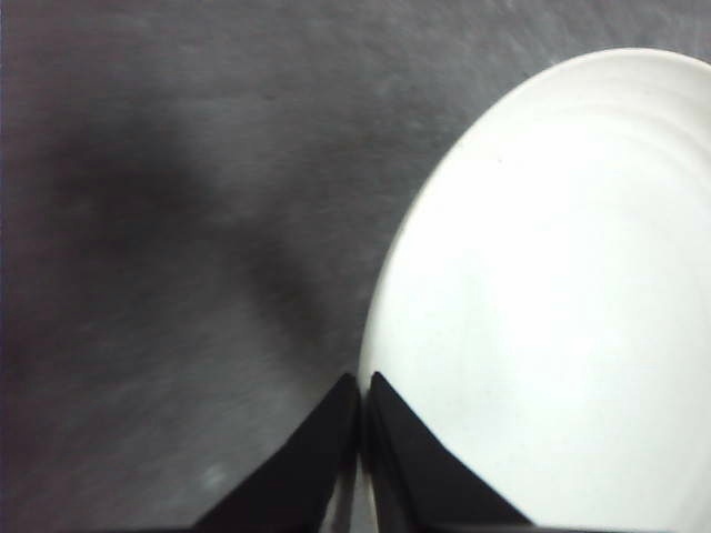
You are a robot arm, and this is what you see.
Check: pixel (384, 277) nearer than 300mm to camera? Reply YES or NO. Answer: YES.
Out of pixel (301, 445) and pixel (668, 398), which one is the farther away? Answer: pixel (668, 398)
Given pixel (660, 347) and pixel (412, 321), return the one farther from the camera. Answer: pixel (660, 347)
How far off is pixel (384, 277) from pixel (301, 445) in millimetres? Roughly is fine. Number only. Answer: 52
